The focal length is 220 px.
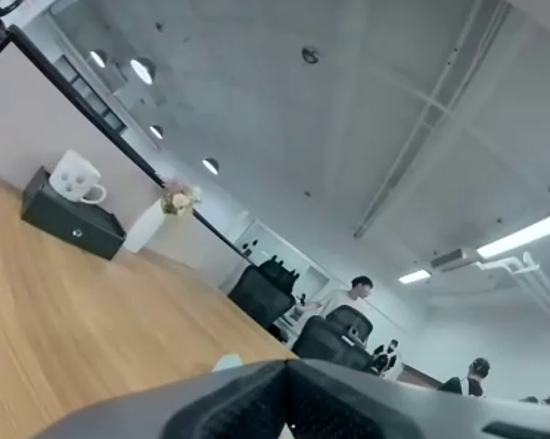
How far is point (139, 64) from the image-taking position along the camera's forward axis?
3.082 meters

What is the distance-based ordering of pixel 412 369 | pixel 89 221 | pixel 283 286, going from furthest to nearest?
pixel 412 369
pixel 283 286
pixel 89 221

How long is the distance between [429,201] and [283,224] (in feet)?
12.103

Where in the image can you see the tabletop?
(31, 307)

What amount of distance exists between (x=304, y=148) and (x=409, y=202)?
7.342ft

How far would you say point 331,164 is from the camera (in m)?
4.238

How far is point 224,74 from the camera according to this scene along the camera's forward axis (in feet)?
13.386

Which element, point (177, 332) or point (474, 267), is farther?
point (474, 267)

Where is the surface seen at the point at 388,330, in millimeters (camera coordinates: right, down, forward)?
(2743, 2621, 4546)

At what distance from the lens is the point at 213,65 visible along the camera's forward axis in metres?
4.041

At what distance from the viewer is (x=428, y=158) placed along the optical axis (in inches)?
101.44

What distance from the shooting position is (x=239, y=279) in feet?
6.025

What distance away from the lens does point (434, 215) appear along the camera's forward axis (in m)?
3.144

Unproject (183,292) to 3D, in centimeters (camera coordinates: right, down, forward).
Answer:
(-32.8, 25.3, 73.3)

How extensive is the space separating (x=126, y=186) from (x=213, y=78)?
4.844 metres

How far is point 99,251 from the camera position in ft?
1.514

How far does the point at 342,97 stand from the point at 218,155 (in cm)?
420.6

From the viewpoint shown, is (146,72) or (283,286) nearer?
(283,286)
